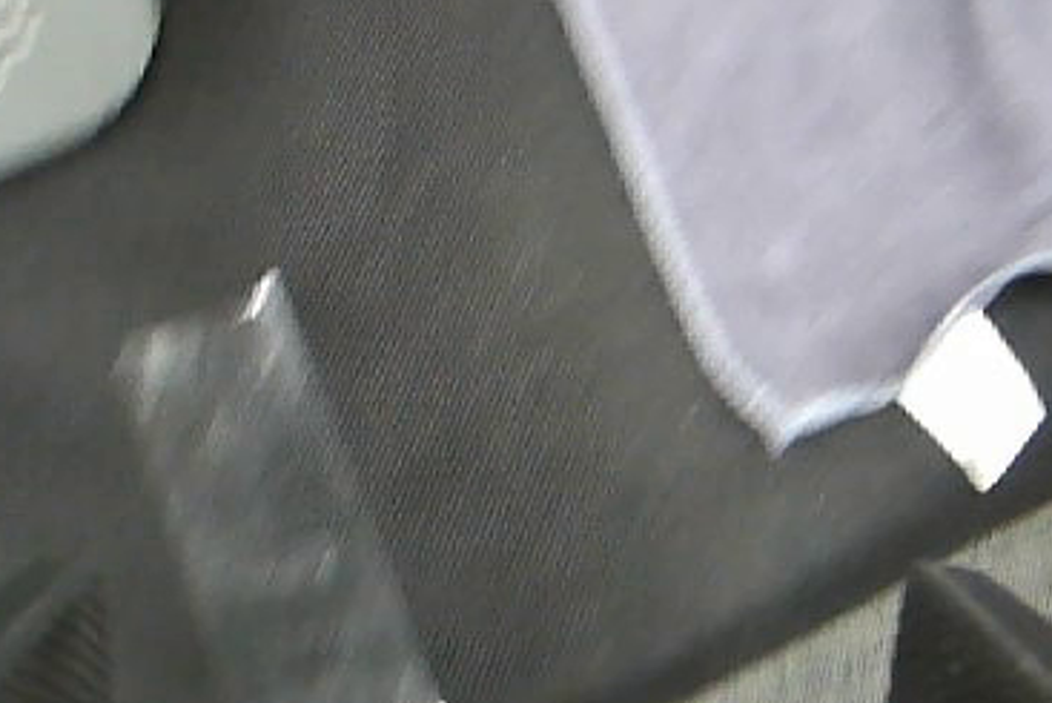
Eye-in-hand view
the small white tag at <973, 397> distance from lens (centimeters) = 37.4
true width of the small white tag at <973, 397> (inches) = 1.4
